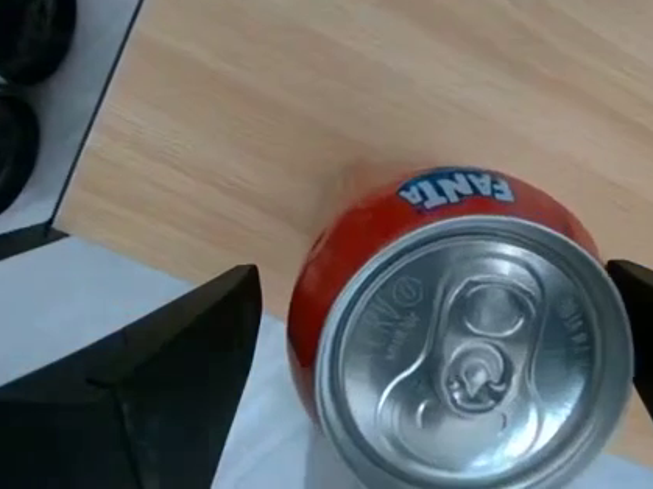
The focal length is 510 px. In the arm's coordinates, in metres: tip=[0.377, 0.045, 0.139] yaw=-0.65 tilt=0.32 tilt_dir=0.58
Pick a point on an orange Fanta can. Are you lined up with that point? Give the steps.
Orange Fanta can: at (462, 349)
Going straight down, the gripper lands at: (432, 294)
Error right in the image ≈ 0.001 m
Error up in the image ≈ -0.004 m
Image right, in the arm's axes = (cos(yaw), sin(yaw)) = (cos(-0.65), sin(-0.65)) = (0.796, -0.605)
Image up, in the arm's axes = (-sin(yaw), cos(yaw)) = (0.605, 0.796)
Move = error right * image right + error up * image up = 0.001 * (0.796, -0.605) + (-0.004) * (0.605, 0.796) = (-0.002, -0.004) m
Target = tip + move = (0.377, 0.045) + (-0.002, -0.004) = (0.375, 0.041) m
Length of the move = sqrt((-0.002)^2 + (-0.004)^2) = 0.004 m
Lined up (within 0.02 m)? 0.004 < 0.02, so yes
